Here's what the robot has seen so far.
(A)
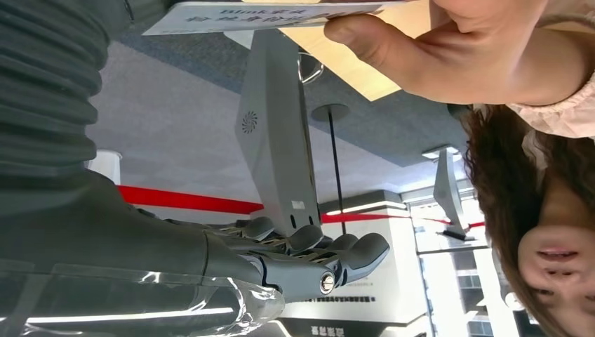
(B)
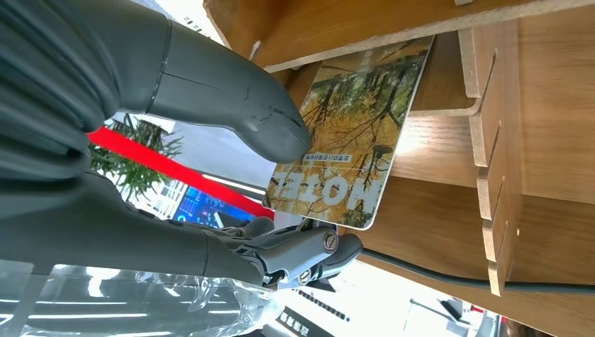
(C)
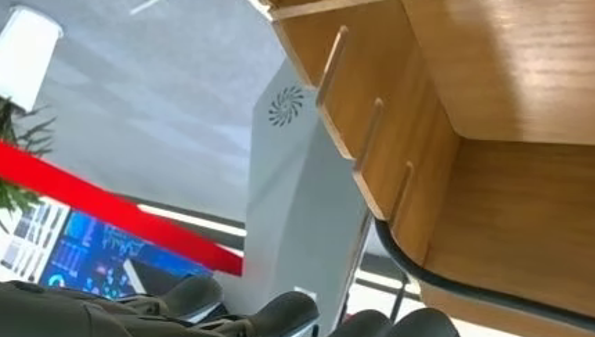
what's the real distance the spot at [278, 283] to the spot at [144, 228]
Approx. 10.1 inches
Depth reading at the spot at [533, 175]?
Approx. 7.7 inches
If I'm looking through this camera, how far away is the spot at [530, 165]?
Approx. 7.8 inches
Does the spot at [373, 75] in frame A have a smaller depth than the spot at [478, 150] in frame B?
No
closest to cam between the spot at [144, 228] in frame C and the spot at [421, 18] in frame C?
The spot at [421, 18] in frame C
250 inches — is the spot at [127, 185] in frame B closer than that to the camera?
Yes
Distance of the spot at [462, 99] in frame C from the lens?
Approx. 7.7 inches
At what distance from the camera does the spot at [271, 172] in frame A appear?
Approx. 41.2 inches
